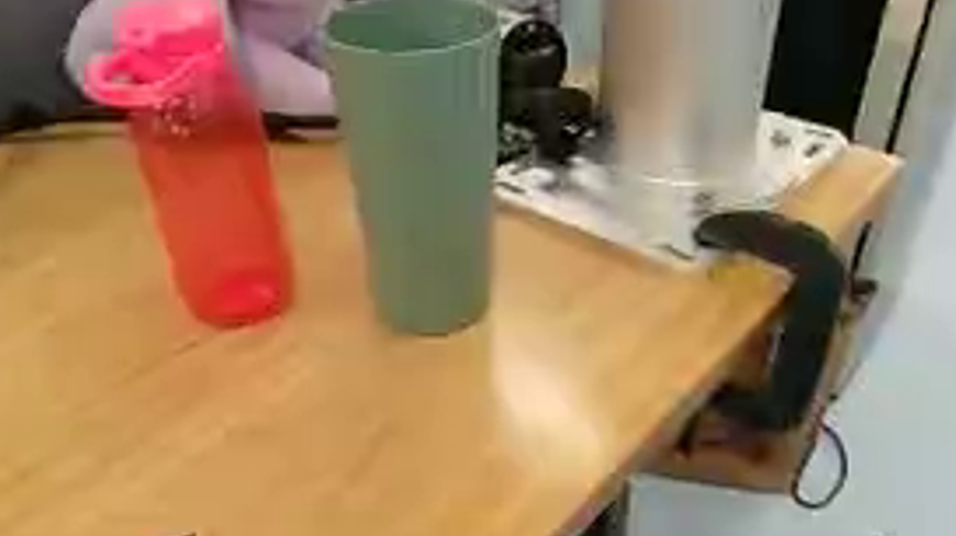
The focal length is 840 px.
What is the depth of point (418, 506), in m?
0.384
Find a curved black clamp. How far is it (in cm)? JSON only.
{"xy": [758, 232], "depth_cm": 51.2}
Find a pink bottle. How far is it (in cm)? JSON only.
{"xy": [173, 82], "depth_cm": 38.1}
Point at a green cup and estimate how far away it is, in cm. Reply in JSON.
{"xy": [414, 57], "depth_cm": 37.0}
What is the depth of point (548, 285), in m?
0.516
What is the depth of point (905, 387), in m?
1.462
